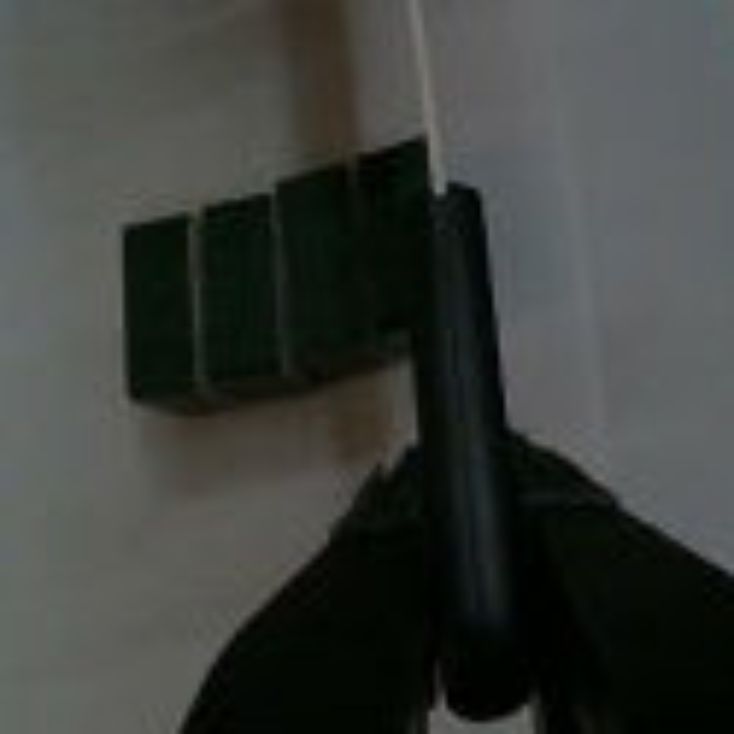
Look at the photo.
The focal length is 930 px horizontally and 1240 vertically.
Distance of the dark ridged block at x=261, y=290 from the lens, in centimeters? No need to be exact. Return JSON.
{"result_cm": 25}
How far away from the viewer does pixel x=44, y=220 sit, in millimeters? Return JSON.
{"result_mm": 309}
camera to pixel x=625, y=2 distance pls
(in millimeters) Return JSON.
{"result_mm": 272}
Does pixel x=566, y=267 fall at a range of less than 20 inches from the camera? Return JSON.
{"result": true}
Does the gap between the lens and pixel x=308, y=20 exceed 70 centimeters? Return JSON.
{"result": false}
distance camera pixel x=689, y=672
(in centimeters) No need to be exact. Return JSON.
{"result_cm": 8}
